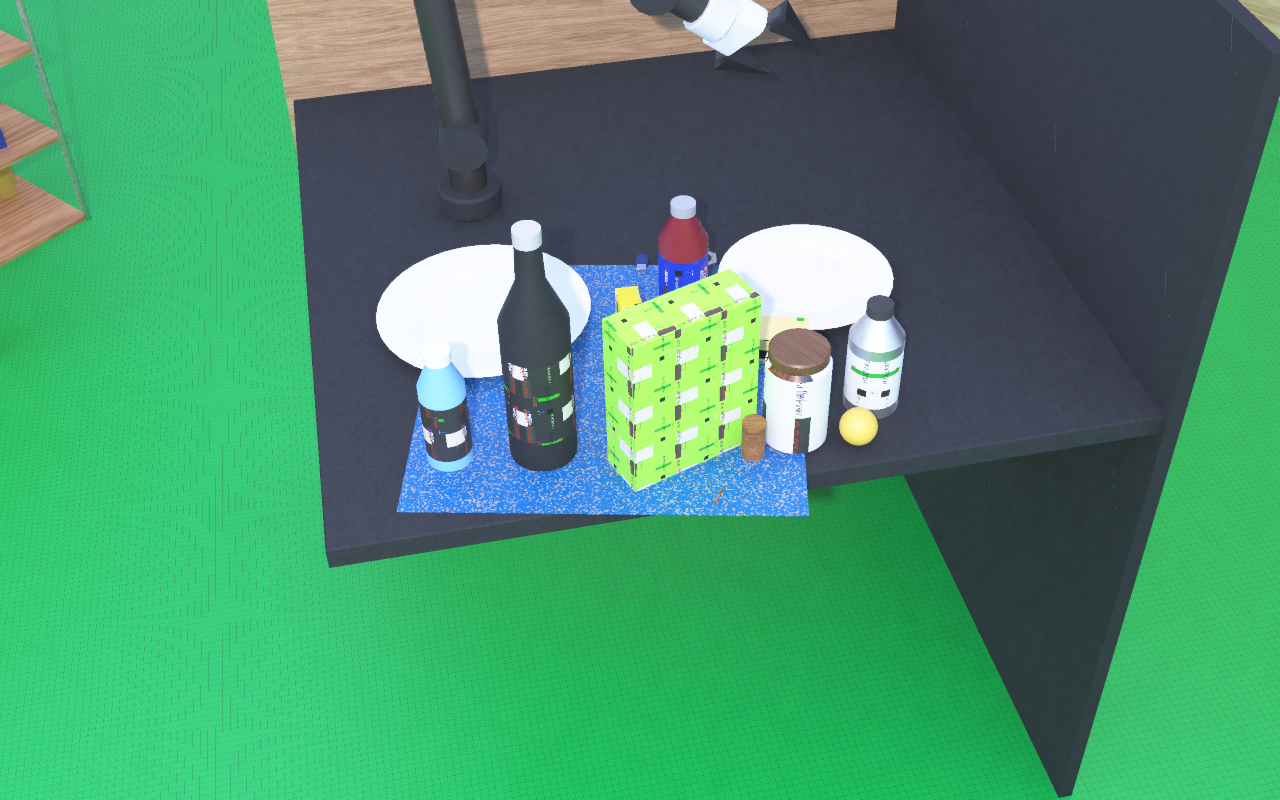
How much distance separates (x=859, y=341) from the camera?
1684mm

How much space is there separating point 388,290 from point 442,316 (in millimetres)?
83

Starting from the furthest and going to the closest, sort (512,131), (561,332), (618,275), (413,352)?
(512,131), (618,275), (413,352), (561,332)

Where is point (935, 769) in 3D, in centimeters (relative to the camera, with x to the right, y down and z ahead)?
(44.0, 55.0, 226.7)

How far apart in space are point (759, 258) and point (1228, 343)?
4.713 feet

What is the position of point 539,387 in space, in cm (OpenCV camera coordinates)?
(-10.6, -1.3, 160.5)

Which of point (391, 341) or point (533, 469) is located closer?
point (533, 469)

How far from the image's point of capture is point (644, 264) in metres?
1.959

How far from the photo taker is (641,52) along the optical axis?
7.755 feet

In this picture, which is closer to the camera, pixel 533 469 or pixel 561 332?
pixel 561 332

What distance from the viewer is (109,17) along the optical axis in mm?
4085

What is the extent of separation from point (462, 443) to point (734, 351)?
1.038ft

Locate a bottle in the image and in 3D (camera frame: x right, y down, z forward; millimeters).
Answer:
(682, 247), at (50, -180, 1793)

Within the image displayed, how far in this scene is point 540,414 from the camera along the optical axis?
163.0cm

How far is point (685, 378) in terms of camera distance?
1595 mm

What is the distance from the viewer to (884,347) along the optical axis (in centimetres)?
167.5

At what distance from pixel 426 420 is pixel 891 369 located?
0.517 m

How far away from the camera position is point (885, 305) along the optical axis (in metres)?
1.668
